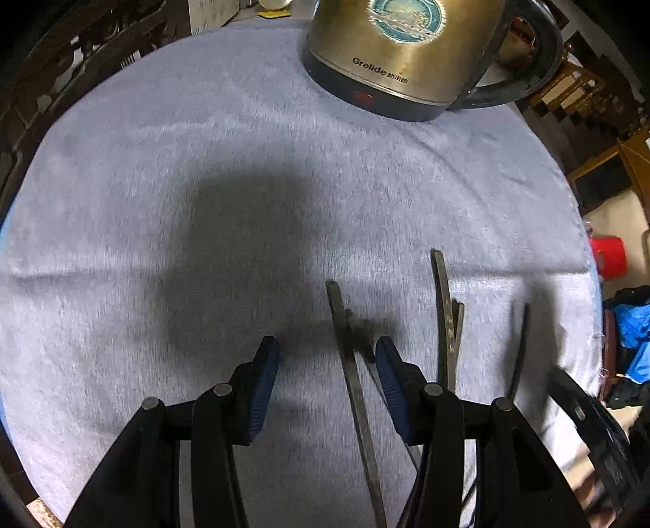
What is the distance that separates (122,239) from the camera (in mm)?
120

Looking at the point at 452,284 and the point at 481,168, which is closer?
the point at 452,284

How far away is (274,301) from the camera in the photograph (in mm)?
132

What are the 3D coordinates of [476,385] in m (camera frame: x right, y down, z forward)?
(0.112, 0.079, 0.147)

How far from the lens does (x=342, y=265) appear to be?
0.14 metres

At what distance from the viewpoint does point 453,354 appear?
141mm

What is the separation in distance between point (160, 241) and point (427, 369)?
183mm

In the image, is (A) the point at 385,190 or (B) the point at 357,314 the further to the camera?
(A) the point at 385,190

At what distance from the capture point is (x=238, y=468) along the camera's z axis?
108 millimetres

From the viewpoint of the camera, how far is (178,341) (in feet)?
0.39

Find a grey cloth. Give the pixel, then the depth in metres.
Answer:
(162, 202), 0.130 metres

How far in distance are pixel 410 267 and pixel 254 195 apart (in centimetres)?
10.8

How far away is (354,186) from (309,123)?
65mm

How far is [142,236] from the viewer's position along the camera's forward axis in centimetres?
12.3

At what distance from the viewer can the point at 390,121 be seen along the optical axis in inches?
7.09

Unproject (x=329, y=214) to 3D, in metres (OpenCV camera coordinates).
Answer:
(0.003, -0.039, 0.149)

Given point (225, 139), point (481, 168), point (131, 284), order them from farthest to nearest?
point (481, 168) → point (225, 139) → point (131, 284)

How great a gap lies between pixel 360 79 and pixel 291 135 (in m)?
0.08

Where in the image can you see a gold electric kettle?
(407, 48)
